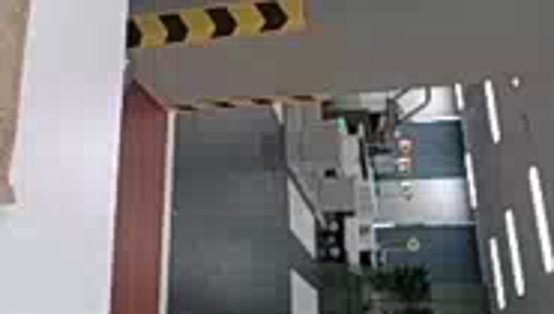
<question>Please tell me the depth of point [46, 237] as seen from the camera. Answer in meters.</question>
<answer>around 0.50 m</answer>
<question>In this photo, does point [291, 124] lie less than 10 m from the point the shot was taken from?</question>
<answer>yep</answer>
<question>What's the camera depth reading for point [10, 100] in meters?</question>
<answer>around 0.43 m</answer>
<question>For my depth test, please say which of point [324, 228] and point [175, 273] is the farther object.</question>
<answer>point [324, 228]</answer>
<question>Distance from point [46, 237] to point [324, 228] in meters?</question>
<answer>around 9.22 m</answer>
<question>I want to know how far point [309, 64] is from the camera. Answer in meters.</question>
<answer>around 2.76 m</answer>
